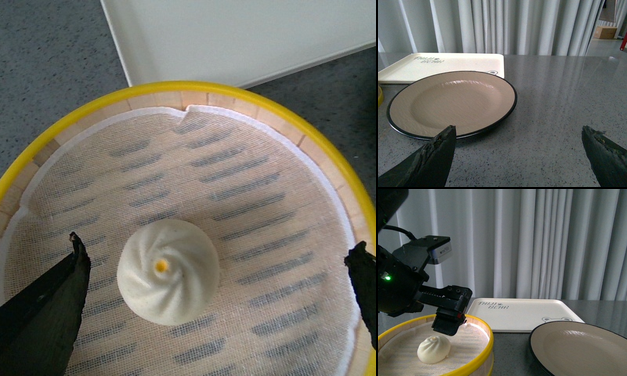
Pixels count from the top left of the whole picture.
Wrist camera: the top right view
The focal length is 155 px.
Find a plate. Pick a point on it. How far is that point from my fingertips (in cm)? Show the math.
Where the fingertips would meet: pixel (514, 130), depth ≈ 10.0 cm
Plate: pixel (452, 101), depth ≈ 32.2 cm
Forward = object depth - fingertip depth = 32.2 - 10.0 = 22.2 cm
Right of the fingertips ≈ -11.2 cm
Down from the fingertips ≈ -0.9 cm
Total distance = √(forward² + right² + down²) = √(22.2² + (-11.2)² + (-0.9)²) = 24.9 cm
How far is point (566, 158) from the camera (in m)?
0.230
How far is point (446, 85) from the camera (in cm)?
35.5
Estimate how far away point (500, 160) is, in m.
0.225
